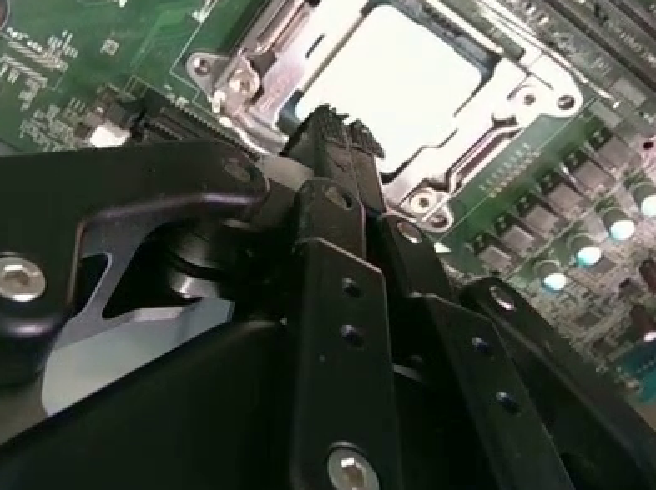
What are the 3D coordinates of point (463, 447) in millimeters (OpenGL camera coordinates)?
(16, -24, -81)

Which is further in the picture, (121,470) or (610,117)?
(610,117)

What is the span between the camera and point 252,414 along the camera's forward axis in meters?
0.074

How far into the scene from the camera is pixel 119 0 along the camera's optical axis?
0.590 feet

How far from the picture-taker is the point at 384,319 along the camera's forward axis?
0.300 feet

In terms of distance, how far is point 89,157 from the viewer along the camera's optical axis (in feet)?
0.302

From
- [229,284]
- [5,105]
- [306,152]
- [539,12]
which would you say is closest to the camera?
[229,284]

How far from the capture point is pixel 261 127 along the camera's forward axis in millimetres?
201

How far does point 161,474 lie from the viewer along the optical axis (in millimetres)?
63

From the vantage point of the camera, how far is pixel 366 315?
0.090 meters

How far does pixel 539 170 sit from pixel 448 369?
141mm

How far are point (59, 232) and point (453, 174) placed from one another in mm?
152

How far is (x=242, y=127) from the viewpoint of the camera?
7.94 inches

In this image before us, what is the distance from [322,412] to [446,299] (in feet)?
0.151

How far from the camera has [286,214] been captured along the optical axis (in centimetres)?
11.9

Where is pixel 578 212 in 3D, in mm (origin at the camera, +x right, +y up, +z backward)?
(83, 11, -225)

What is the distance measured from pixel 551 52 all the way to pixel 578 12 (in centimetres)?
1.3

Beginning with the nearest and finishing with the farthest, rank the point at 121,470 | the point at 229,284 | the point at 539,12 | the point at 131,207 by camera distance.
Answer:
the point at 121,470
the point at 131,207
the point at 229,284
the point at 539,12

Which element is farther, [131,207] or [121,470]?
[131,207]

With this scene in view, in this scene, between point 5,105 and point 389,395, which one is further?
point 5,105

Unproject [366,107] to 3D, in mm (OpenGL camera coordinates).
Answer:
(11, 40, -193)

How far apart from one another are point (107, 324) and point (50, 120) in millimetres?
131
